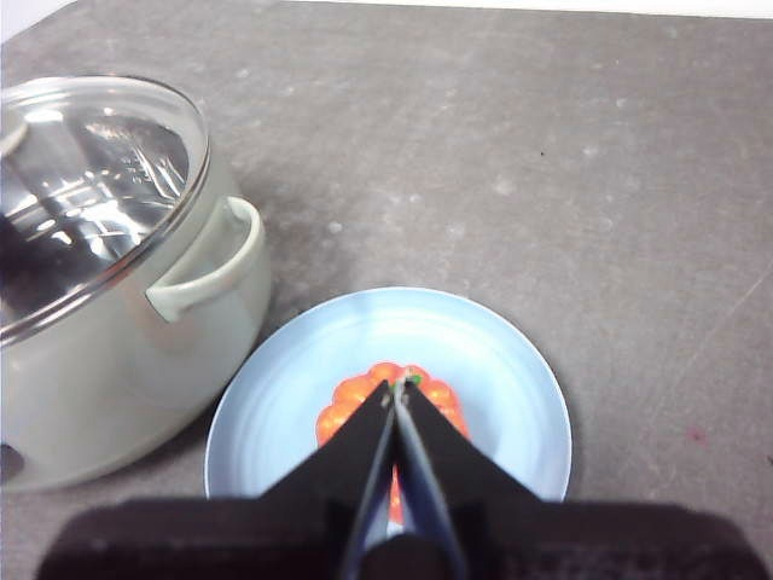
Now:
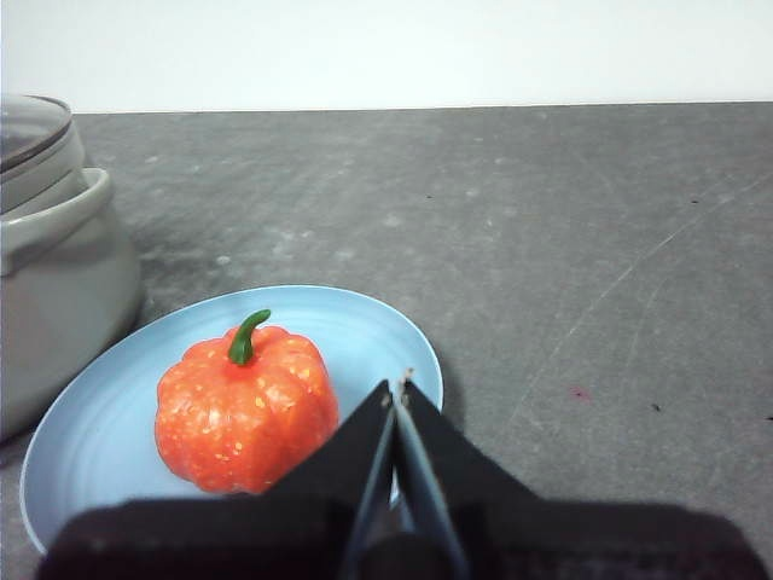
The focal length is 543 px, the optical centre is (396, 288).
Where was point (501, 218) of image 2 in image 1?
[622, 192]
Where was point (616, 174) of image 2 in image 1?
[755, 137]
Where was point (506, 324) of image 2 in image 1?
[626, 341]
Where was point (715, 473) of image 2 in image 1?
out of view
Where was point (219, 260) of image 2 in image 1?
[331, 227]
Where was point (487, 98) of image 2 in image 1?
[608, 0]
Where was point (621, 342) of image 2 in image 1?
[744, 378]
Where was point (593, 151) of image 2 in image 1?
[731, 97]
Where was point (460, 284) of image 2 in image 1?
[578, 283]
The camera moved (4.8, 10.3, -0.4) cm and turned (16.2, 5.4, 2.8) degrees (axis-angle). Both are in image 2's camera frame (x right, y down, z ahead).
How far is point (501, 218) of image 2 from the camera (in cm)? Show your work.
Match in image 1: (622, 192)
Lens distortion: small
With the camera's turn undone = (622, 192) rotated by (-16.2, -5.4, -2.8) degrees = (561, 338)
Shift in y = 338 − 218 = 120 px
Pixels from centre = 338 − 288 = 50 px
Depth = (focal length × move down − pixels from centre × move ahead) ÷ shift = (543 × 10.3 − 50 × (-0.4)) ÷ 120 = (5592.9 − (-20)) ÷ 120 = 5612.9 ÷ 120 = 46.8 cm
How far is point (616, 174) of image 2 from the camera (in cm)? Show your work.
Match in image 1: (755, 137)
Lens distortion: small
With the camera's turn undone = (755, 137) rotated by (-16.2, -5.4, -2.8) degrees = (670, 284)
Shift in y = 284 − 174 = 110 px
Pixels from centre = 284 − 288 = -4 px
Depth = (focal length × move down − pixels from centre × move ahead) ÷ shift = (543 × 10.3 − (-4) × (-0.4)) ÷ 110 = (5592.9 − 1.6) ÷ 110 = 5591.3 ÷ 110 = 50.8 cm
